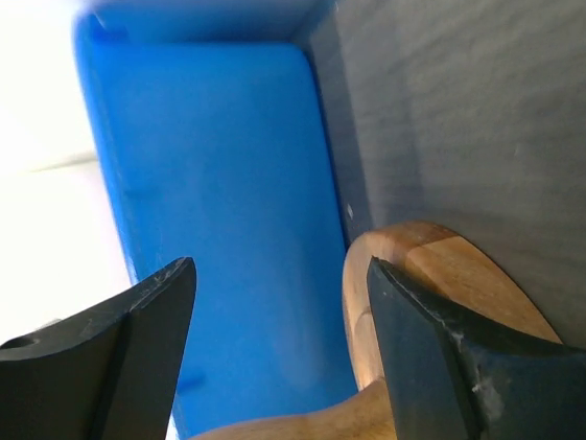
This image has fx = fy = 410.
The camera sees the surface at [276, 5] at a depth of 225 mm.
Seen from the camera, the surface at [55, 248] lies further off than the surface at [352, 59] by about 741 mm.
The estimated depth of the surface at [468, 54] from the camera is 107 mm.
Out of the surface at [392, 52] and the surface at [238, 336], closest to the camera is the surface at [392, 52].
